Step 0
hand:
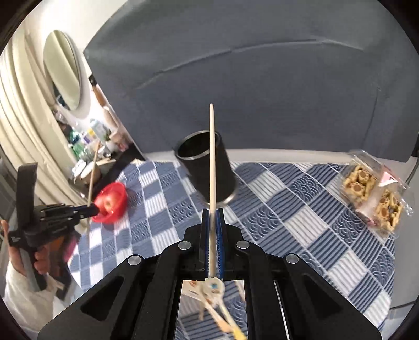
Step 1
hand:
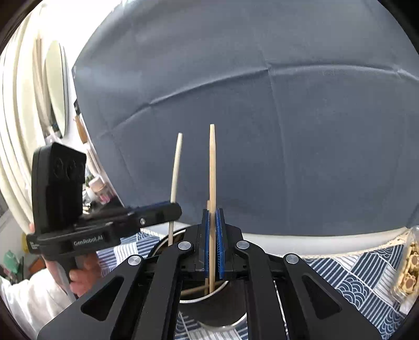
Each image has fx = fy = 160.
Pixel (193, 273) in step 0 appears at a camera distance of 0.063 metres.
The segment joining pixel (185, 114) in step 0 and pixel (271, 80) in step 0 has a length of 0.288 metres.
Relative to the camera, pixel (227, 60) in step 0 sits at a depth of 0.313 metres.
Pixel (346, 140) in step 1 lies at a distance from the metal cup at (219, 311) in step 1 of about 0.262 metres.
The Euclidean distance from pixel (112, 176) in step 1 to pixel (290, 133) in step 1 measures 0.545 metres.
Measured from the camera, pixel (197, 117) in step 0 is 0.483 metres away.
